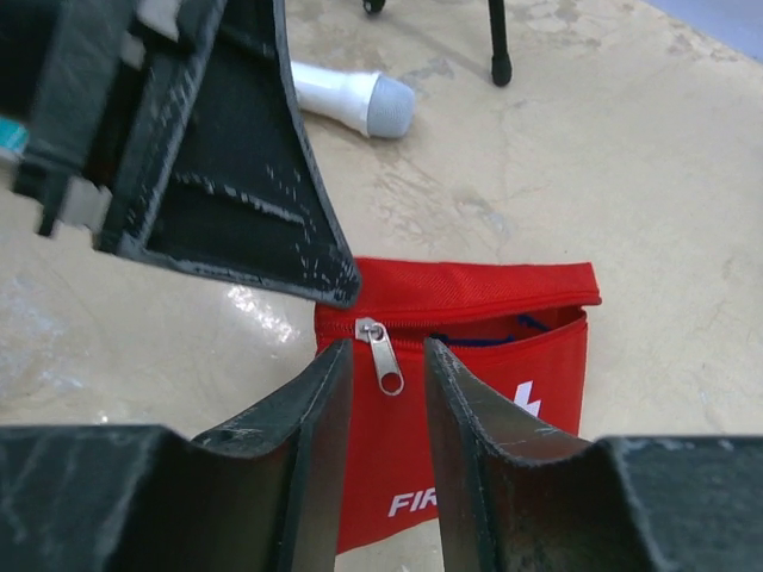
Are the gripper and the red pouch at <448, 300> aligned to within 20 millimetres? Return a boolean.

False

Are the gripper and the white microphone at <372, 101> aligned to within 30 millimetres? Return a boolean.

False

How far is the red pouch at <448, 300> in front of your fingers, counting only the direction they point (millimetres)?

38 millimetres

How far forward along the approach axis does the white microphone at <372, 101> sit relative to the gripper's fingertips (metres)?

0.26 metres

